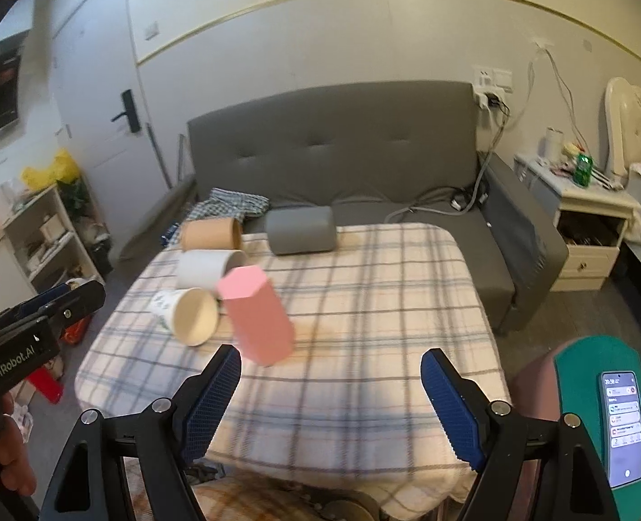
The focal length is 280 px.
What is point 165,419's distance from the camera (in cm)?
6.2

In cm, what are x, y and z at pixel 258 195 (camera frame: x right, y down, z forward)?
(-25.5, -26.8, 109.7)

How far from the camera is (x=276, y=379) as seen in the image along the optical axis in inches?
10.61

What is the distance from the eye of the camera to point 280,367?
0.280 m

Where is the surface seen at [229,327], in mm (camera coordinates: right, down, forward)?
(-119, 85, 340)

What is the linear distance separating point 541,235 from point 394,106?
636 mm

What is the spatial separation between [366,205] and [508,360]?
0.736 metres

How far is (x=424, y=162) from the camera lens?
89.6 cm

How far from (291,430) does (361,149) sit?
919mm

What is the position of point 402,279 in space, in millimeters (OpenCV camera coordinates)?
(109, 25, 360)

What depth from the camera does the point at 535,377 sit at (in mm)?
263

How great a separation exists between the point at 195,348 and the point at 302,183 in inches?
33.00

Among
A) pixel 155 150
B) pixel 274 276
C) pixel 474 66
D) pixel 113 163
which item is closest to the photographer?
pixel 274 276

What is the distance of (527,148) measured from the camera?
2.833 feet

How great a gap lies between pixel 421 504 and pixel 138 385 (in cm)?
35.4

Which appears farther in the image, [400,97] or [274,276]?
[400,97]

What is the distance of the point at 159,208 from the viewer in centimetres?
98.9

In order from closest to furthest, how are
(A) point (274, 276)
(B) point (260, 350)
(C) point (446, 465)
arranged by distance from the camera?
(C) point (446, 465), (B) point (260, 350), (A) point (274, 276)

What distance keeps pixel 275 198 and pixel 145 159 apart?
880 mm

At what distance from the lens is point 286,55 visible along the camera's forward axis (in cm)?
87.0

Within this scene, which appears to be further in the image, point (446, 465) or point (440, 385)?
point (446, 465)

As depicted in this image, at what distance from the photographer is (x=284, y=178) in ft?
3.440

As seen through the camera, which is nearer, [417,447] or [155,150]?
[417,447]
